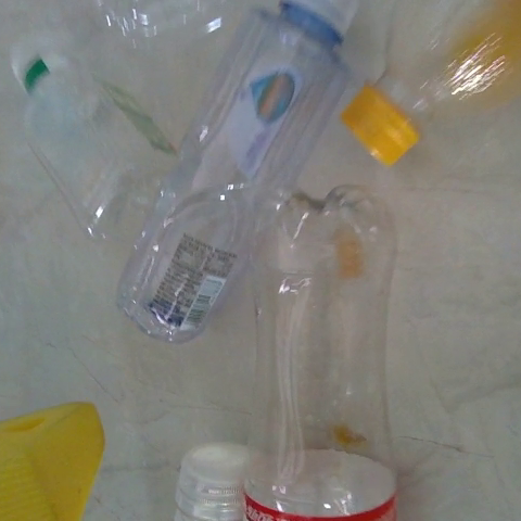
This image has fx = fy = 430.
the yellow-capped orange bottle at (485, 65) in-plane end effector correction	6.4 cm to the right; 6.9 cm up
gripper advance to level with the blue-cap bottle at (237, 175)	11.6 cm
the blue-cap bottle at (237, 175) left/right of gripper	left
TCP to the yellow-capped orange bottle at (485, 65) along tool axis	10.5 cm
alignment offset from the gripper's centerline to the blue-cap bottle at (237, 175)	3.2 cm to the left; 2.4 cm up
